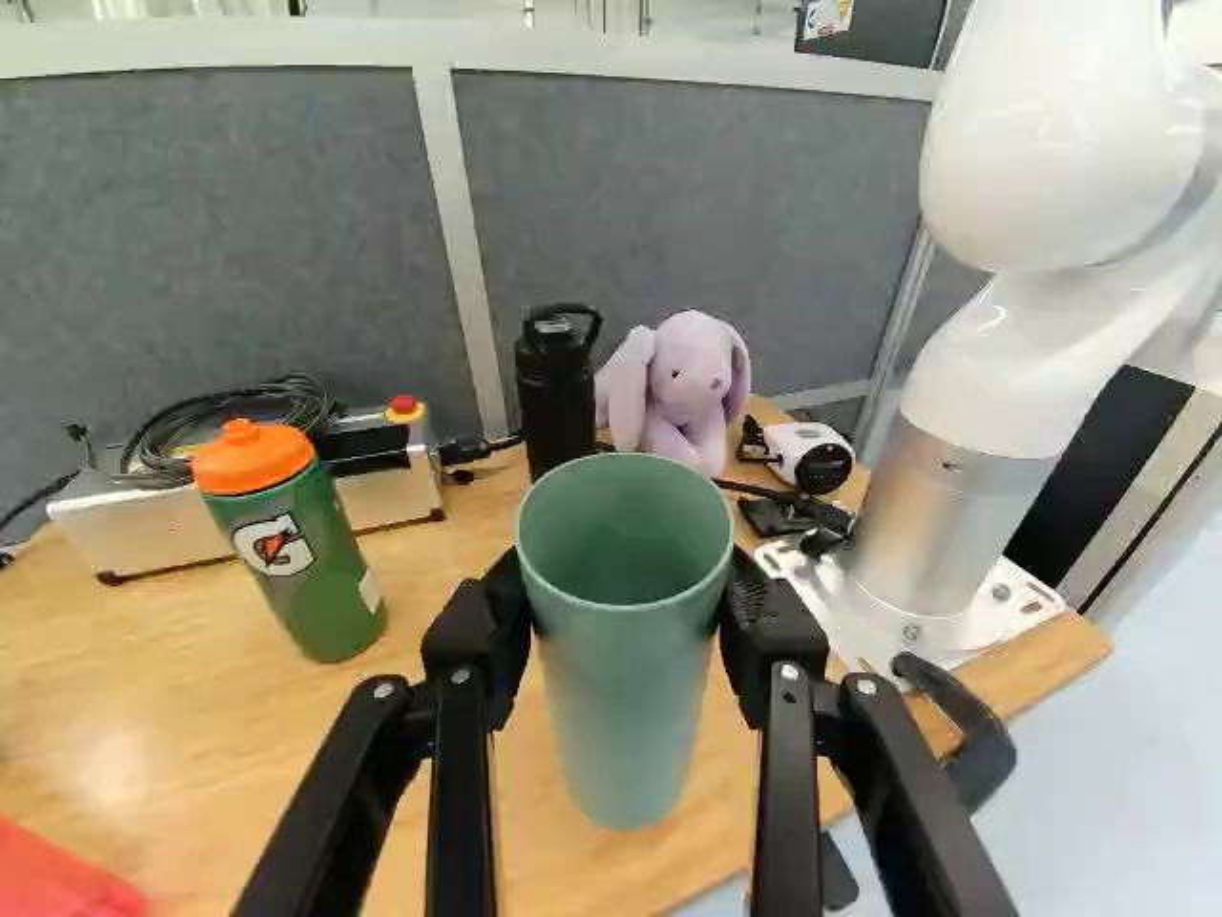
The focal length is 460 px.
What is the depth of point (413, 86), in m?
0.50
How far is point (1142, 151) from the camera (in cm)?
21.1
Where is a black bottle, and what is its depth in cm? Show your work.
Location: (556, 396)
Edges: (516, 389), (592, 393)
Size in the image = √((592 − 516)² + (393 − 389)²) = 76 px
Actual size ≈ 6.8 cm
Depth = focal length × actual size / size in the image = 460 × 6.8 / 76 = 41.2 cm
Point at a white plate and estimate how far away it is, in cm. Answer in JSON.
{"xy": [1012, 604], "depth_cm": 44.0}
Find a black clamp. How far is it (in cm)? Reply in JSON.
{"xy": [969, 721], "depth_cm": 33.5}
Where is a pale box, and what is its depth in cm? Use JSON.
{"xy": [163, 533], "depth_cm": 45.1}
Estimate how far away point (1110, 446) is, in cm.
78.3
